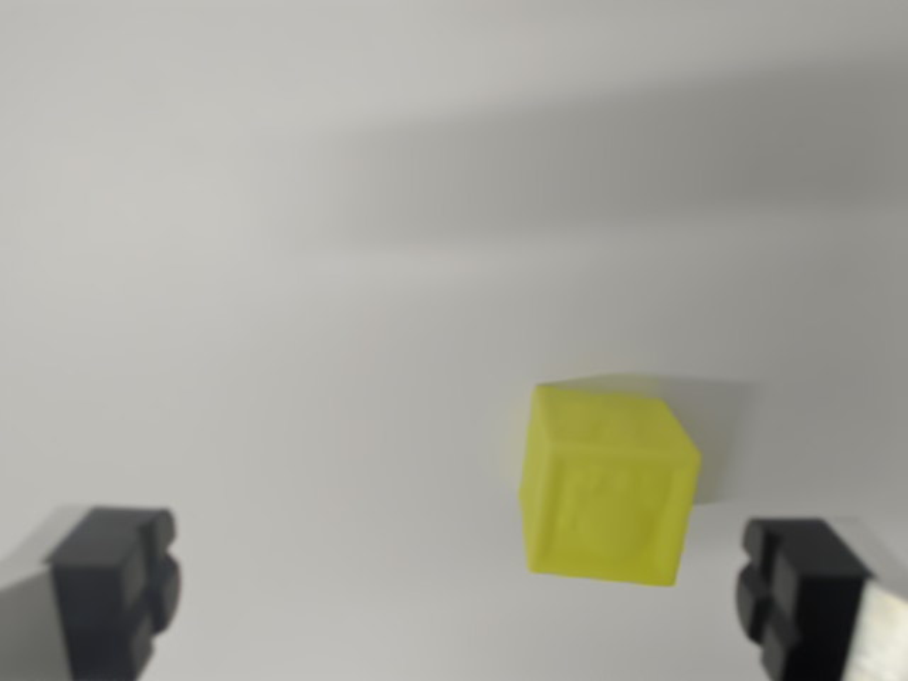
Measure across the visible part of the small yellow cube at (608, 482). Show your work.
Real span ≈ 7.2 cm
Endpoints: (596, 578), (621, 395)
Apparent span = sqrt((621 - 596)^2 + (578 - 395)^2) = 185 px
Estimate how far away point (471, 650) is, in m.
0.340
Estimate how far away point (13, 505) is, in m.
0.319
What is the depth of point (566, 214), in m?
0.276
